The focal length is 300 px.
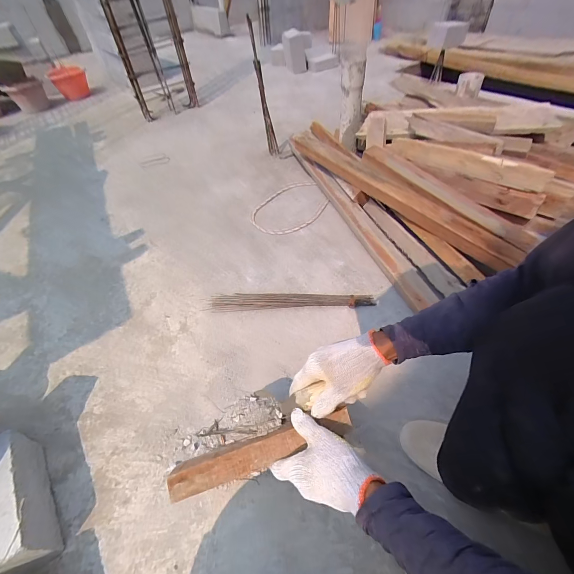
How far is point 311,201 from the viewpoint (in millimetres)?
1053

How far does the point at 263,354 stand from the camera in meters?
0.693

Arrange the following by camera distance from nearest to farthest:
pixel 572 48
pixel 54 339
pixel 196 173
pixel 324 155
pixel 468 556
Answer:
pixel 468 556 < pixel 54 339 < pixel 324 155 < pixel 196 173 < pixel 572 48

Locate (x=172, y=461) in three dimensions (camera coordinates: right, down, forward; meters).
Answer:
(-0.215, 0.328, 0.563)

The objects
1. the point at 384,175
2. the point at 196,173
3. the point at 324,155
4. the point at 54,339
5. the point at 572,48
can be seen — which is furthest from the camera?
the point at 572,48

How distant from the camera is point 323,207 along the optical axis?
1017mm

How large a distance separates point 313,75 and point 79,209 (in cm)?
156.9

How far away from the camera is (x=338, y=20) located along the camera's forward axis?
174.3 cm

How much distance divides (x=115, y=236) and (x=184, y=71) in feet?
4.793

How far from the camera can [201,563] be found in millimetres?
464

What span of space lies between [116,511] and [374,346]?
52.4 centimetres

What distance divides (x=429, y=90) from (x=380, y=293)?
1256 mm

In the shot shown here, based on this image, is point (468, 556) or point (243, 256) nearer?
point (468, 556)

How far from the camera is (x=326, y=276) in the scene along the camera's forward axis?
2.728 feet

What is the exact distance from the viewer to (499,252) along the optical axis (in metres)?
0.648

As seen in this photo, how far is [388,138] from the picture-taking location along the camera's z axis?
3.410 ft

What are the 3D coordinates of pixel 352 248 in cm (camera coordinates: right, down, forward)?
(19.0, -11.1, 87.1)

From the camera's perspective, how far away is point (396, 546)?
0.278 m

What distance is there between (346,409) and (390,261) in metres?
0.461

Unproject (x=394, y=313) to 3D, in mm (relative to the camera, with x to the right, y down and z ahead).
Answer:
(262, 65, 732)

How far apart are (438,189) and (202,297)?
0.780 metres

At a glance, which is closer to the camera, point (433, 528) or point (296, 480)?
point (433, 528)

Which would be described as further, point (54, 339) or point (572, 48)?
point (572, 48)
